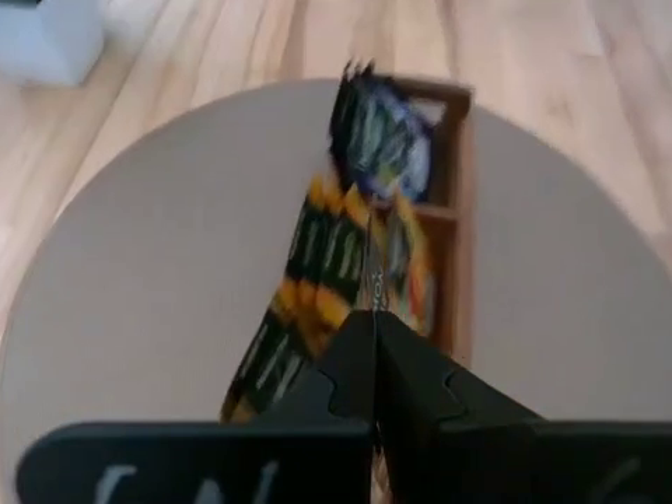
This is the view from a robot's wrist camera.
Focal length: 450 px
Can you tell how far the spot at (553, 135) is from the camera? [cm]
=> 33.7 centimeters
what depth is the spot at (62, 153) at
[cm]
=> 30.6 centimeters
How far is the spot at (136, 370) from where the picture was taken? [cm]
=> 22.9 centimeters
What's the distance from my viewpoint to the spot at (167, 399)? [cm]
=> 22.2 centimeters
Let me know the depth of the spot at (3, 336). [cm]
=> 23.4 centimeters
